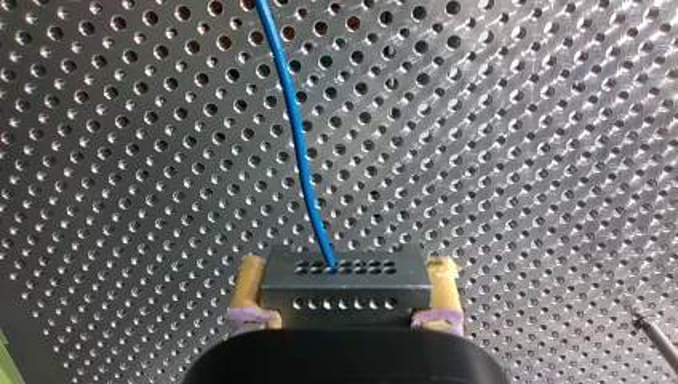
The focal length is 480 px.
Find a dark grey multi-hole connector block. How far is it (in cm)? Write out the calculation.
Pixel: (368, 292)
Edge pixels: (261, 287), (430, 285)
Size in the image = √((430 - 261)² + (287 - 285)²) = 169 px
True size ≈ 4.0 cm
Depth = focal length · true size / size in the image = 480 · 4.0 / 169 = 11.4 cm
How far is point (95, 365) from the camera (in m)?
0.432
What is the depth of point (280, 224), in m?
0.362
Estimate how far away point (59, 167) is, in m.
0.337
